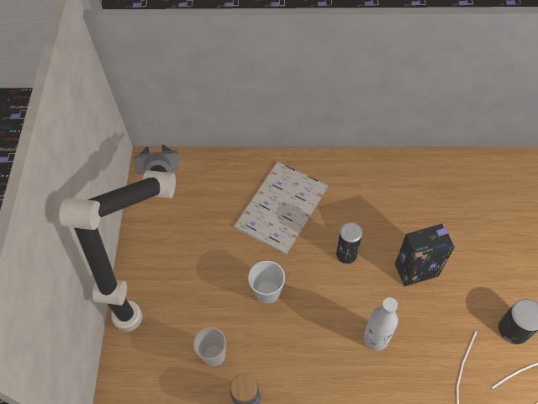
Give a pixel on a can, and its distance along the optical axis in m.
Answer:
(519,321), 1.363 m

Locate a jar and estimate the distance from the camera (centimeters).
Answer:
[245,390], 130.7 centimeters

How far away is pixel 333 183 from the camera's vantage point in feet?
5.512

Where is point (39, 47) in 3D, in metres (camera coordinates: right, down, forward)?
(-0.979, -0.659, 2.641)

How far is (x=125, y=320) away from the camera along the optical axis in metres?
1.459

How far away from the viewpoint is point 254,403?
1345 millimetres

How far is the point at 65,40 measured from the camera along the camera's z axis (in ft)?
4.040

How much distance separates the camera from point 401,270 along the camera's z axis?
1.516m

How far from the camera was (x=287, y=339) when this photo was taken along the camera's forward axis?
1.470 metres

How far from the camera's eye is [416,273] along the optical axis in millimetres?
1466

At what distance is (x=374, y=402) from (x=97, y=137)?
0.877 metres

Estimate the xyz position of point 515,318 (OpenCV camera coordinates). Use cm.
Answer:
(54.6, 25.8, 136.8)

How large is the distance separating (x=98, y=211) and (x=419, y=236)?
2.322 feet

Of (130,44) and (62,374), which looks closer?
(62,374)

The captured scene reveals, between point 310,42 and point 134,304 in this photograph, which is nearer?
point 310,42

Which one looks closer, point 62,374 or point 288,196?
point 62,374

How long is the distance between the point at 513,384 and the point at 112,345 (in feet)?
3.067

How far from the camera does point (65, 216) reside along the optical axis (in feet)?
3.665

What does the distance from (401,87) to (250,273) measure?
0.584m
